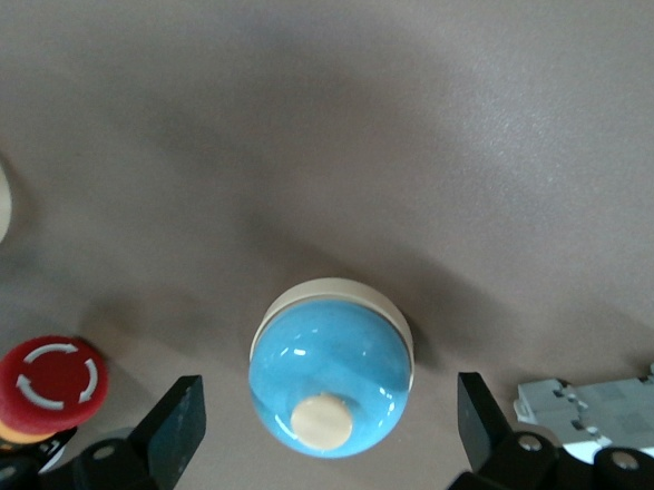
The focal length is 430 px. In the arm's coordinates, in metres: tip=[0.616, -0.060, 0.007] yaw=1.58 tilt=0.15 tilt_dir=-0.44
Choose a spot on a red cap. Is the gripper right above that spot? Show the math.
Red cap: at (52, 375)
Where the gripper would land: (330, 381)
Error right in the picture ≈ -0.104 m
Error up in the picture ≈ 0.005 m
Picture right, in the arm's axes = (cos(yaw), sin(yaw)) = (cos(1.58), sin(1.58)) = (-0.009, 1.000)
Picture up, in the arm's axes = (-sin(yaw), cos(yaw)) = (-1.000, -0.009)
Move = error right * picture right + error up * picture up = -0.104 * (-0.009, 1.000) + 0.005 * (-1.000, -0.009) = (-0.004, -0.104) m
Target = tip + move = (0.616, -0.060) + (-0.004, -0.104) = (0.612, -0.164) m
Length of the move = sqrt((-0.004)^2 + (-0.104)^2) = 0.104 m
Lined up (within 0.02 m)? 0.104 >= 0.02, so no
